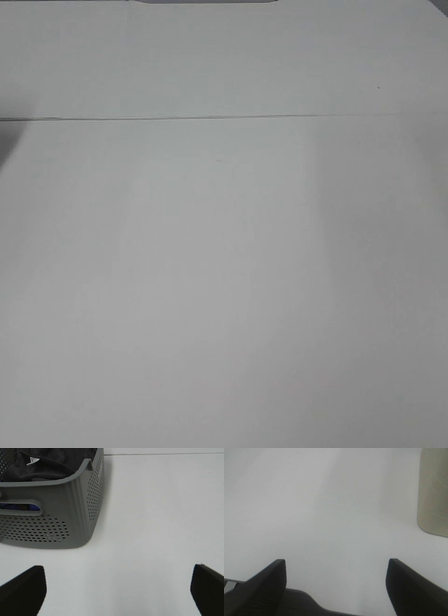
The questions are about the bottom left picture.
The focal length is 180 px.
(1) In this camera frame, is the dark towel at (56, 463) above or below where the gripper is pointing, i.e. should it move up or down?
A) down B) up
Solution: B
(2) How far do the fingertips need to slide left or right to match up with the dark towel at (56, 463)?
A) left 0.142 m B) right 0.142 m
Solution: A
(3) Estimate how far the grey perforated basket at (56, 511) sits to the left or right of the gripper tips.
A) left 0.105 m B) right 0.105 m
Solution: A
